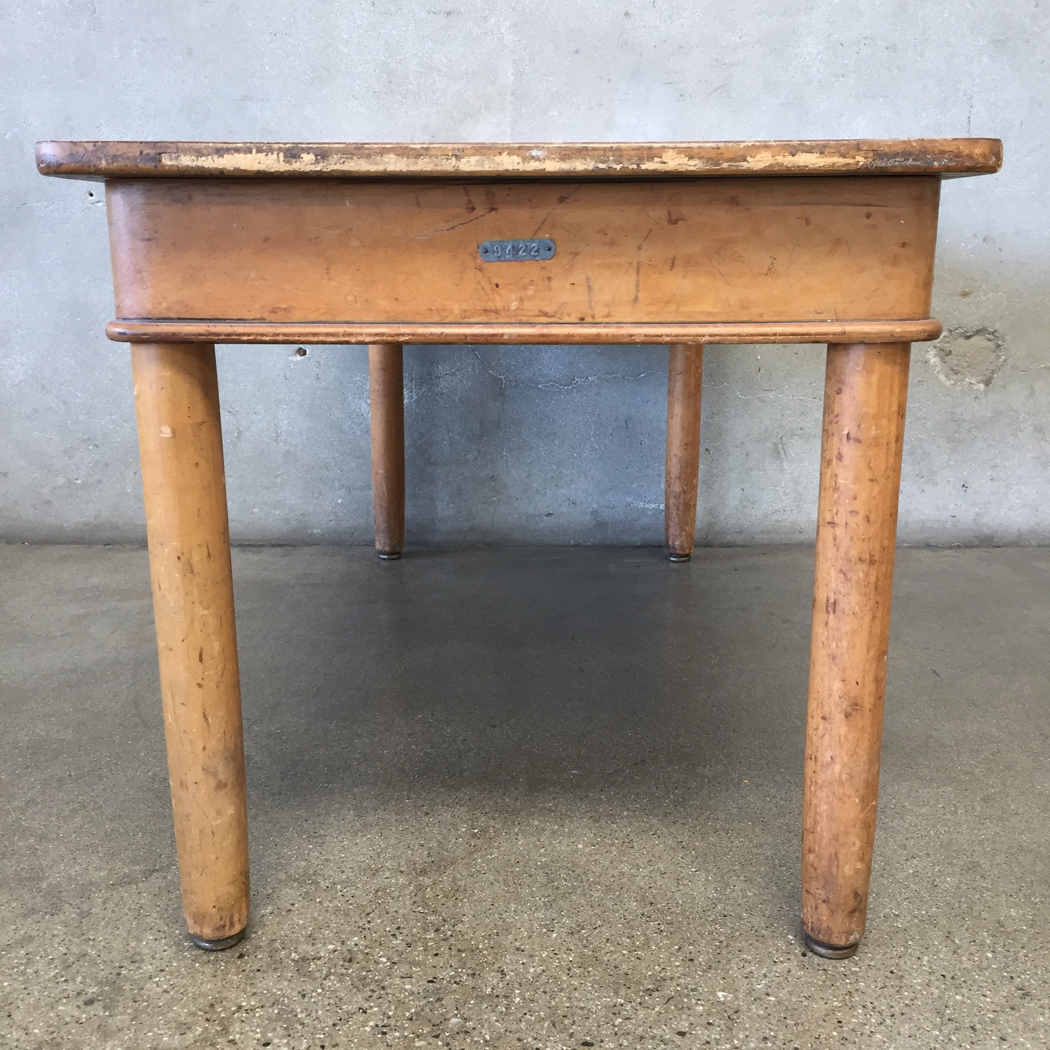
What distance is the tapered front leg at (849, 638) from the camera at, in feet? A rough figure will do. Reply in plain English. Roughly 5 feet.
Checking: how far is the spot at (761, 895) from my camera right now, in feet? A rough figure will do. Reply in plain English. Approximately 5 feet.
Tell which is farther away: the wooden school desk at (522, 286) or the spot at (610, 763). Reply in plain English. the spot at (610, 763)
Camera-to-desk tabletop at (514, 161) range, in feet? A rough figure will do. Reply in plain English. 4 feet.
